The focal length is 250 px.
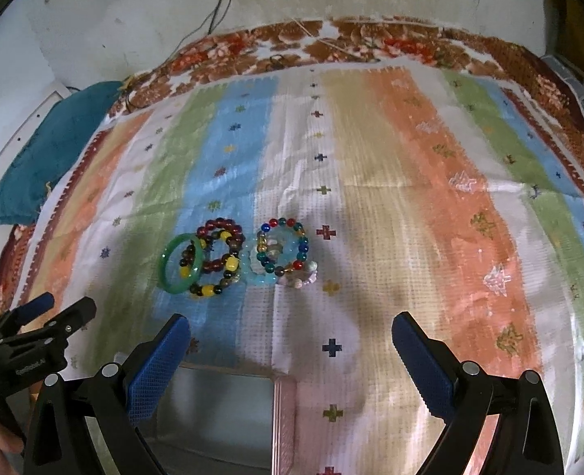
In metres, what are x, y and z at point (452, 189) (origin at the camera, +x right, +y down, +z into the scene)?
(0.196, -0.061, 0.260)

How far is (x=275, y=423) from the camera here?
4.73 inches

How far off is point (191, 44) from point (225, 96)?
45.0 centimetres

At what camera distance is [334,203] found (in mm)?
272

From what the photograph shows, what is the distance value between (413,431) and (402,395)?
0.036 meters

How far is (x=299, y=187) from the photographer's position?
0.293 m

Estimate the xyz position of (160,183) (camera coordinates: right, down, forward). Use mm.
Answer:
(-211, -89, 360)

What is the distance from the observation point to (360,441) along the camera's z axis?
143mm

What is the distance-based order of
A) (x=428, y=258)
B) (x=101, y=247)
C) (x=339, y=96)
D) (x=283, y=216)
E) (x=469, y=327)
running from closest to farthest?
(x=469, y=327) → (x=428, y=258) → (x=283, y=216) → (x=101, y=247) → (x=339, y=96)

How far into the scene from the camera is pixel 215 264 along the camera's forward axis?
0.261 meters

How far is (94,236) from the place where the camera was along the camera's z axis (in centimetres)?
32.8

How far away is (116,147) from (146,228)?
1.153ft

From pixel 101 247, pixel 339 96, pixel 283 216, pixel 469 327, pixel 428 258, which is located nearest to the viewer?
pixel 469 327

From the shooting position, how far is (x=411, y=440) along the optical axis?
13.5 centimetres

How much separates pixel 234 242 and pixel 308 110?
10.46 inches

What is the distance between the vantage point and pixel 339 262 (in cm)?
23.6

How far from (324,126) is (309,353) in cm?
31.2

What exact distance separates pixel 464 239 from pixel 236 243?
0.249m

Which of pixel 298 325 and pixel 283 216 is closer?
pixel 298 325

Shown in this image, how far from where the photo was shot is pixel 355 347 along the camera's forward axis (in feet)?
0.625

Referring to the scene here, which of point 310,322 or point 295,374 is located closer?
point 295,374

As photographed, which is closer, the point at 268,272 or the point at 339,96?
the point at 268,272

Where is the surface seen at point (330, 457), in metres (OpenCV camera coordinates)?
(0.030, 0.172, 0.139)
